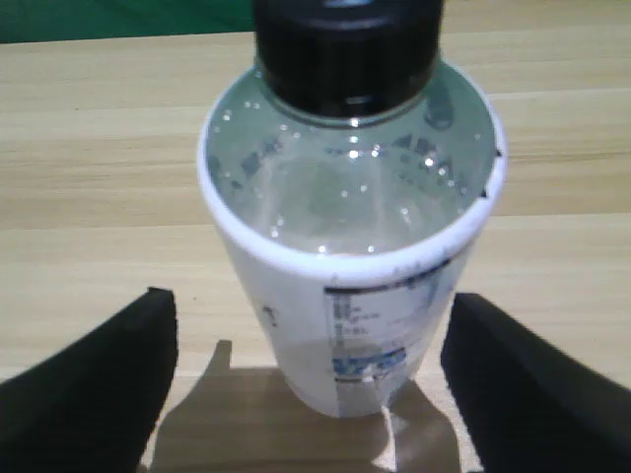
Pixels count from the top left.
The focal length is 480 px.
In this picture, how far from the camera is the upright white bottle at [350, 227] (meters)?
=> approx. 0.085 m
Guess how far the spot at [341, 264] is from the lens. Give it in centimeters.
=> approx. 8.6 cm
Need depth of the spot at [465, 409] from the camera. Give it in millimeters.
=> approx. 112 mm
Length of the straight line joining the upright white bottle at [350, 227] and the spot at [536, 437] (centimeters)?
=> approx. 4.6 cm
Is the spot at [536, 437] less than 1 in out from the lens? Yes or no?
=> no
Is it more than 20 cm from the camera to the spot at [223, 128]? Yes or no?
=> no
